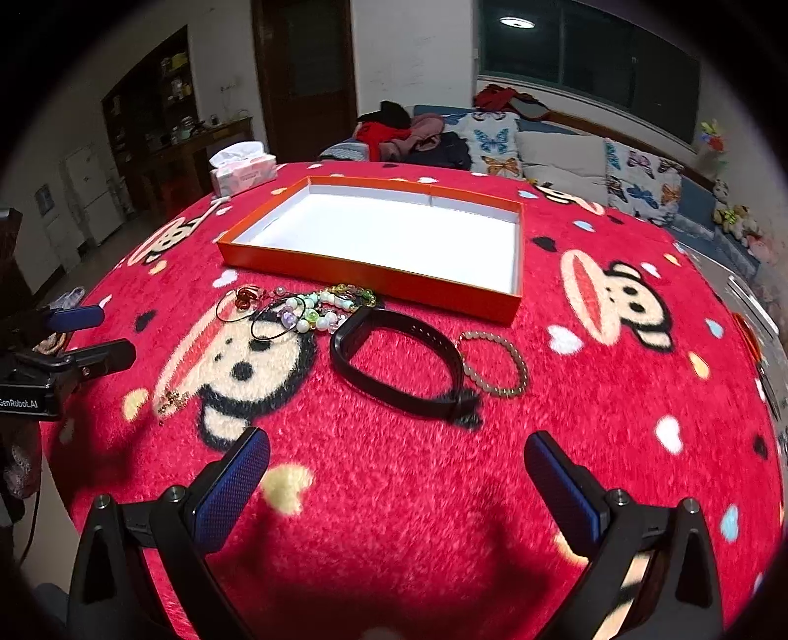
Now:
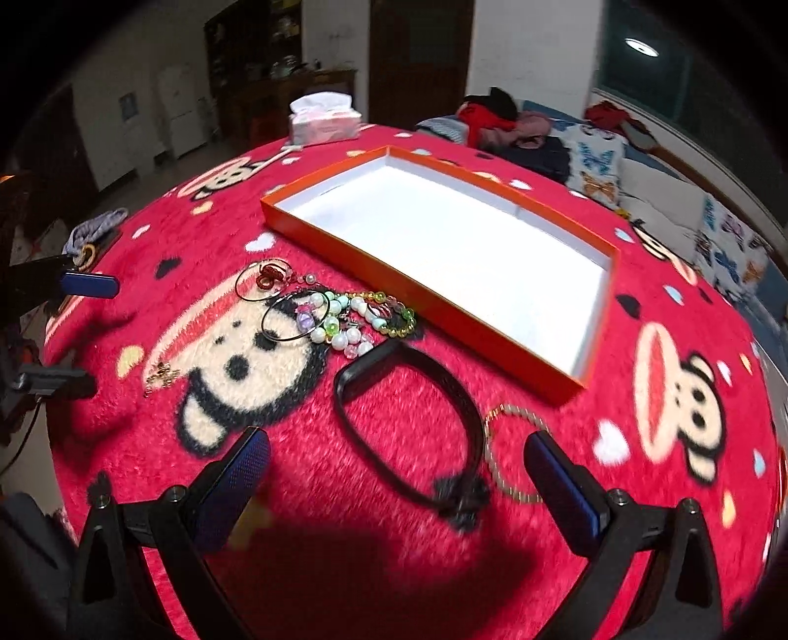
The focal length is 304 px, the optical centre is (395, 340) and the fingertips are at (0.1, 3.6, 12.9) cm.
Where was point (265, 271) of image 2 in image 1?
[241, 294]
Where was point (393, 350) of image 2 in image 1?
[368, 314]
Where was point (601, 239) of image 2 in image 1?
[505, 200]
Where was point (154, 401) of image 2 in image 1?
[172, 425]
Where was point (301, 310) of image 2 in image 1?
[282, 312]
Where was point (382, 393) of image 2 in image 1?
[368, 351]
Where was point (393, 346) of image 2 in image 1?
[367, 312]
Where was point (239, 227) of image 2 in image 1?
[200, 272]
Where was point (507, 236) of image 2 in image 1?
[427, 220]
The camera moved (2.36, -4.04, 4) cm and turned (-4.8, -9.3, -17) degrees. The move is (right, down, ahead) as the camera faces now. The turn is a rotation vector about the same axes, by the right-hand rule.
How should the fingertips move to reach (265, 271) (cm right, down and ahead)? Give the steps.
In image 1: (241, 294)
Lens distortion: too large to triangulate
Estimated depth ≈ 21.2 cm
Right of the camera ≈ -9.9 cm
Down from the camera ≈ -5.3 cm
Offset = (right, down, depth) − fingertips = (-9.9, -5.3, 21.2) − (0.1, 3.6, 12.9) = (-10.0, -8.9, 8.3) cm
Would the fingertips close on that exact spot? no
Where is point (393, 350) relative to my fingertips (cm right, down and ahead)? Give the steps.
In image 1: (368, 314)
Lens distortion: small
With the camera's turn undone = (368, 314) rotated by (4.8, 9.3, 17) degrees = (429, 289)
Shift in y = 289 − 350 = -61 px
Pixels from centre = 289 − 340 = -51 px
Depth = (focal length × move down − pixels from centre × move ahead) / shift = (304 × (-4.04) − (-51) × 4) / (-61) = (-1228.16 − (-204)) / (-61) = -1024.16 / (-61) = 16.8 cm
Right of the camera = (x − centre x) × depth / focal length = (393 − 395) × 16.8 / 304 = -0.1 cm
Down from the camera = (y − centre y) × depth / focal length = (350 − 340) × 16.8 / 304 = 0.6 cm
Offset = (right, down, depth) − fingertips = (-0.1, 0.6, 16.8) − (0.1, 3.6, 12.9) = (-0.2, -3.0, 3.9) cm
Would the fingertips close on that exact spot? no
